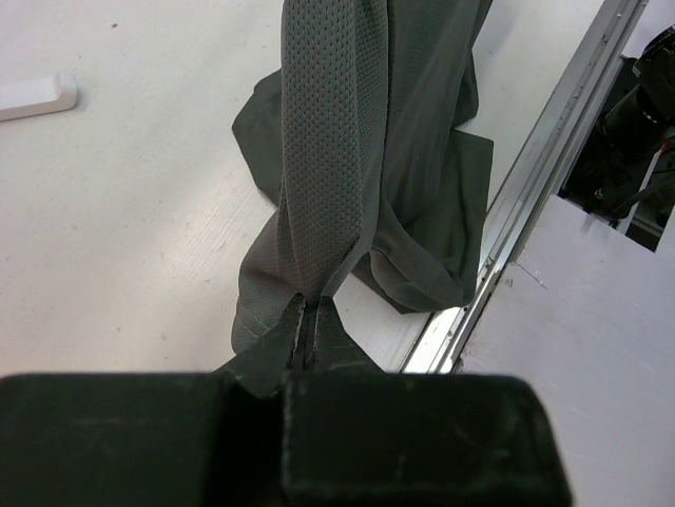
To line up with the cloth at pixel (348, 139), the gripper must shift right.
